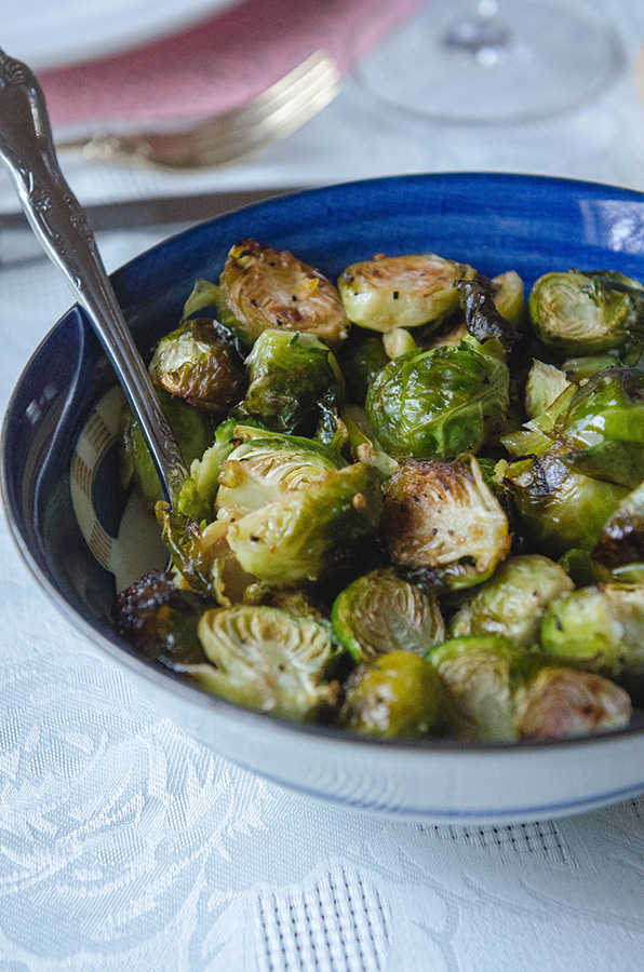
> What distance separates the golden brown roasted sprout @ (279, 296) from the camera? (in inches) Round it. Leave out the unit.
14
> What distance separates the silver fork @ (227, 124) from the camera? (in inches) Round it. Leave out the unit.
20
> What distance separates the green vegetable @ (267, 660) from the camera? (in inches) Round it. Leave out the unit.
11
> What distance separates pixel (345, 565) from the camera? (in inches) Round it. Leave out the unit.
12
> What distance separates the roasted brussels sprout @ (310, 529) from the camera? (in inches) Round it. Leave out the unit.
12
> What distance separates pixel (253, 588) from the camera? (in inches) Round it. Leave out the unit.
12
